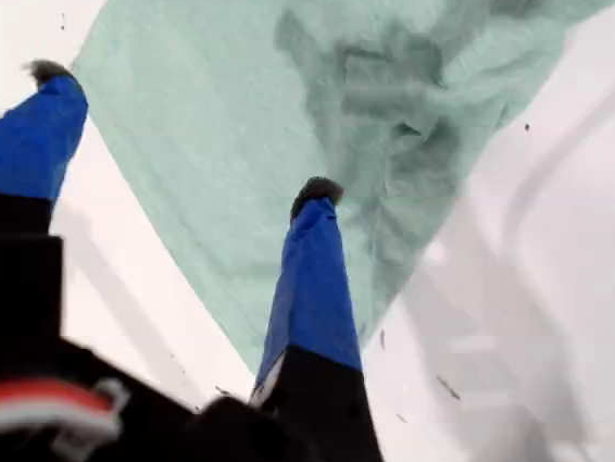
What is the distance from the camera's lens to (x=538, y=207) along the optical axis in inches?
8.68

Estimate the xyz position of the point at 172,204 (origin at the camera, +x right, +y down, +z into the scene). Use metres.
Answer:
(-0.087, -0.017, 0.341)

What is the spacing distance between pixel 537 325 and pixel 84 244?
1.042 ft

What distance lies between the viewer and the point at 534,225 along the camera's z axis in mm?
224

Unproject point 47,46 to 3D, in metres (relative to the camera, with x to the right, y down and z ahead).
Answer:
(-0.172, -0.122, 0.352)

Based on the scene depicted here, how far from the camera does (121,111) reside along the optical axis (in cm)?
33.6

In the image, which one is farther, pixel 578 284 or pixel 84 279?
pixel 84 279

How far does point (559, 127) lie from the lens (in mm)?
206

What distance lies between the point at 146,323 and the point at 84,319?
73 mm

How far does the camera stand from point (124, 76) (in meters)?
0.32

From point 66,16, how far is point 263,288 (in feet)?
0.69

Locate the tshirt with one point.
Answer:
[223, 79]

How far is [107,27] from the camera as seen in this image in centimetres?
31.9

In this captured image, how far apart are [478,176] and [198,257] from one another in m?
0.19

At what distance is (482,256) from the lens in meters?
0.24

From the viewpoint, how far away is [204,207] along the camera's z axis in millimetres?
326

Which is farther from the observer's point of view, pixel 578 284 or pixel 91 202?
pixel 91 202
